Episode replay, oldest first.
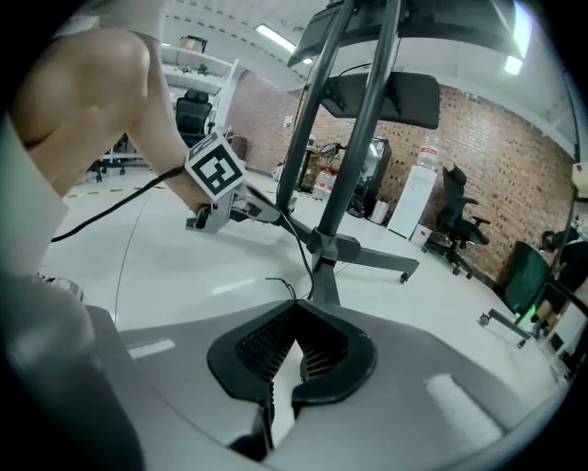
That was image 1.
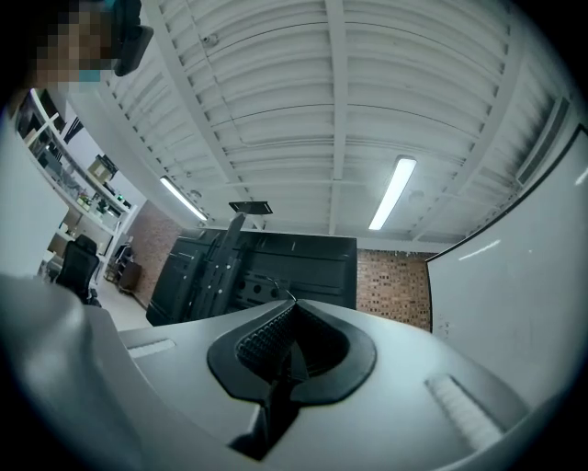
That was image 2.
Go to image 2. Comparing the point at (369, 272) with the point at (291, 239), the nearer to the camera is the point at (291, 239).
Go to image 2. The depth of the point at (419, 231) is 211.0 cm.
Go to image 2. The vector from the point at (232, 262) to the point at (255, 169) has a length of 171.1 cm.
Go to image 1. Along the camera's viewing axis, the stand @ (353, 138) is 25.8 cm out.
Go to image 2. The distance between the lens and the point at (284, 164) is 167.2 cm.
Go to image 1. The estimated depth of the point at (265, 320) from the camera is 7.7 cm.
